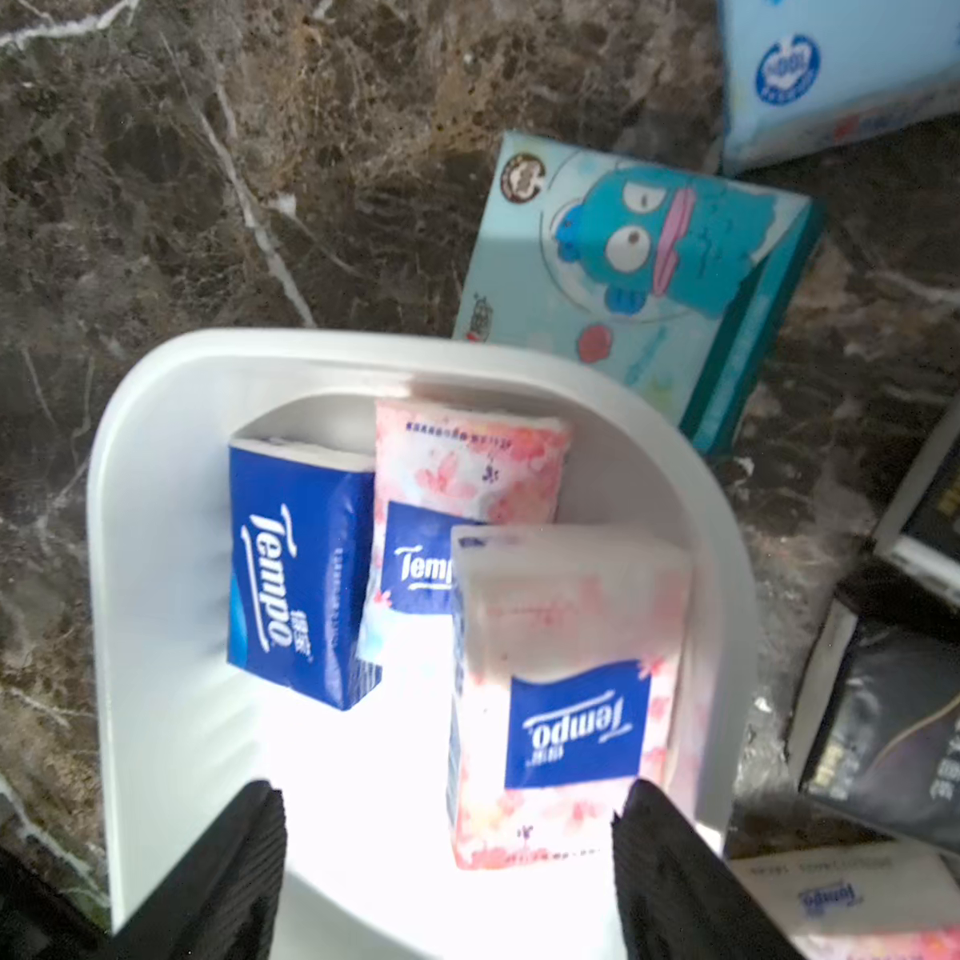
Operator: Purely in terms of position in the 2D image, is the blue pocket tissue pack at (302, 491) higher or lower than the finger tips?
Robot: higher
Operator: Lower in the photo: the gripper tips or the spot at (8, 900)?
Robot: the spot at (8, 900)
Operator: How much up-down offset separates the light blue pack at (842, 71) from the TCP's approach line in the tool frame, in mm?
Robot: 109 up
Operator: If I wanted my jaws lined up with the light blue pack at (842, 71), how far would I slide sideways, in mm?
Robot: 76 to the right
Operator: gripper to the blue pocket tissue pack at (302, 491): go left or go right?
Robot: left
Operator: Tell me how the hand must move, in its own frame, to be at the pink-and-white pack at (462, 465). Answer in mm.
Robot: 4 to the right, 32 up and 62 forward
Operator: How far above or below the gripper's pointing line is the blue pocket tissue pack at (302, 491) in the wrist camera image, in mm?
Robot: 19 up
